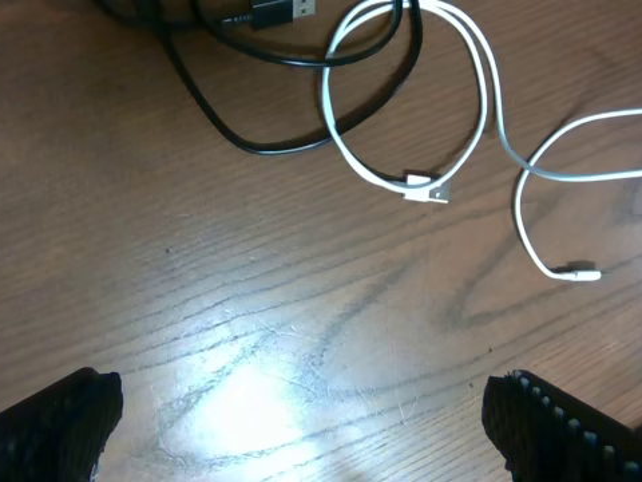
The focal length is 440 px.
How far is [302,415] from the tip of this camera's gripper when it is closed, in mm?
173

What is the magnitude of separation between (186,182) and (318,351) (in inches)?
4.69

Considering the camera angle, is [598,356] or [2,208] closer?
[2,208]

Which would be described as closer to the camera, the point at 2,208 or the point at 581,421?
the point at 581,421

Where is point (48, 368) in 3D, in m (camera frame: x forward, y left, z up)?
(0.213, 0.138, -0.065)

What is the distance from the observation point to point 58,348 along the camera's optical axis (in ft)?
0.698

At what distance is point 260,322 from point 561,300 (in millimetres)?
200

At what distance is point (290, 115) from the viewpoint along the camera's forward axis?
0.228 m

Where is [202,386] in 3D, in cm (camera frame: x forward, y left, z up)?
(23.5, 6.5, -8.0)

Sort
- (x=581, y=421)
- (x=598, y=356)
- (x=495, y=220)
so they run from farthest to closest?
(x=598, y=356) → (x=495, y=220) → (x=581, y=421)

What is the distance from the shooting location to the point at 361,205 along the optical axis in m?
0.246

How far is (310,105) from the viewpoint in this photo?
0.230m

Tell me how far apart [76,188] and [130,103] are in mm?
48

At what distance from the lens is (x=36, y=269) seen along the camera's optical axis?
0.674ft

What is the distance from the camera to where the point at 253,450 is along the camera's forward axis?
0.249 m

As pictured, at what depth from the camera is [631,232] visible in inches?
11.80

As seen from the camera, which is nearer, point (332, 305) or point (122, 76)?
point (122, 76)

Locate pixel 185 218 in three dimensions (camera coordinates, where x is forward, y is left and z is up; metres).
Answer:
(0.221, 0.070, 0.011)

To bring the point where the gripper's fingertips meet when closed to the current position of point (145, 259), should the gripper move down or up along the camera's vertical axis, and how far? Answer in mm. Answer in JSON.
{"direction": "up", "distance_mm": 25}

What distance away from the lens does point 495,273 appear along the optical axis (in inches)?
10.84

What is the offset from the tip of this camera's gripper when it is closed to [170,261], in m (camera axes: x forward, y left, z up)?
(0.127, 0.074, 0.023)

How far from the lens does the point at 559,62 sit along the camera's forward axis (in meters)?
0.267

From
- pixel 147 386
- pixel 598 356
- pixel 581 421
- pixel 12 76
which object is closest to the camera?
pixel 581 421

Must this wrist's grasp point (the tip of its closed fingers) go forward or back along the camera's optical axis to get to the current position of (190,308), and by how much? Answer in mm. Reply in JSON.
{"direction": "forward", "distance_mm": 133}

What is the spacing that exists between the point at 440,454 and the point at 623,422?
14.9 cm

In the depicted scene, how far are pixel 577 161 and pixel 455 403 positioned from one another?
0.173 meters

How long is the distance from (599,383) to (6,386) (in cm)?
37.0
